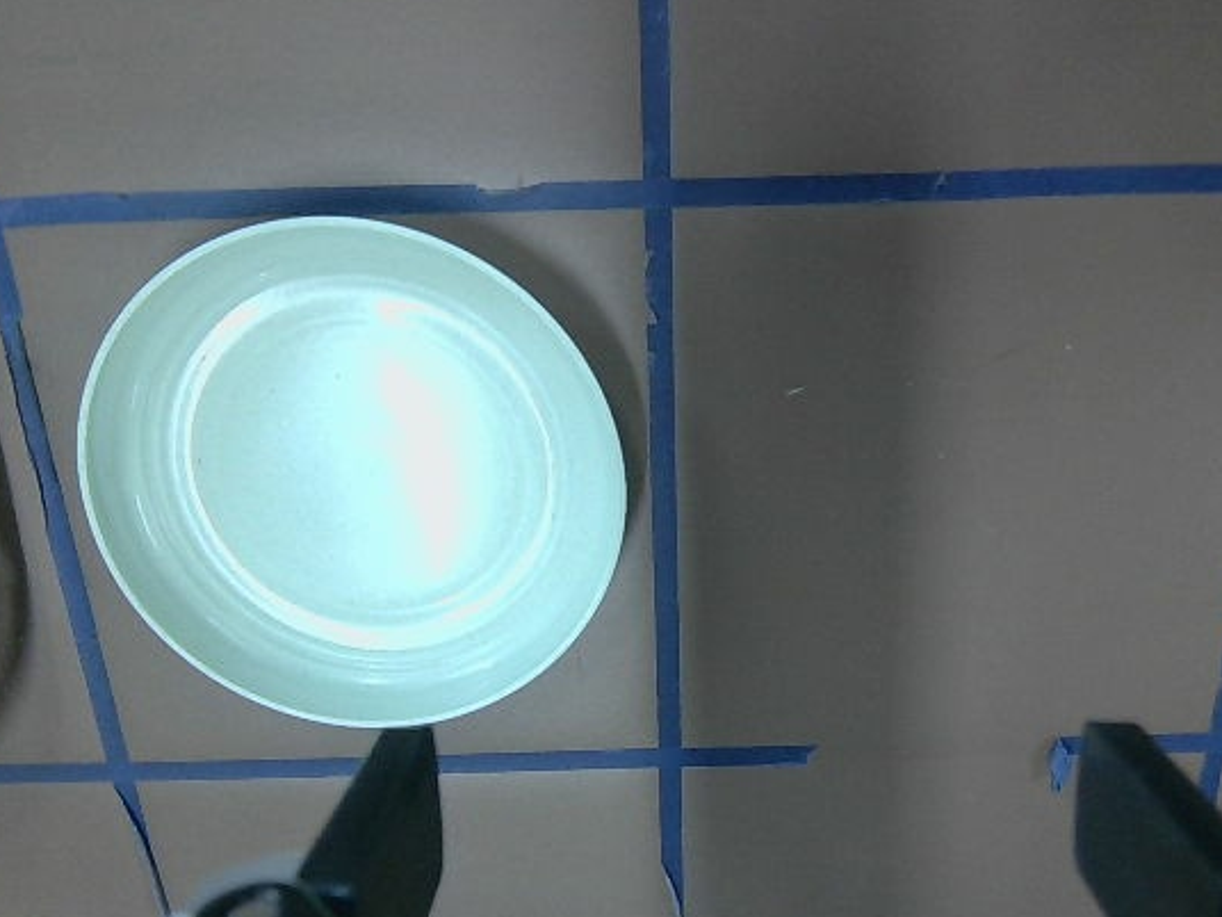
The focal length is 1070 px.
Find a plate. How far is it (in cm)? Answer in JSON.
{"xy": [354, 482], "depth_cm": 40.6}
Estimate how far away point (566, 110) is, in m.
0.364
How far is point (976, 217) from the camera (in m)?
0.378
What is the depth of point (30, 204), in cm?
37.3
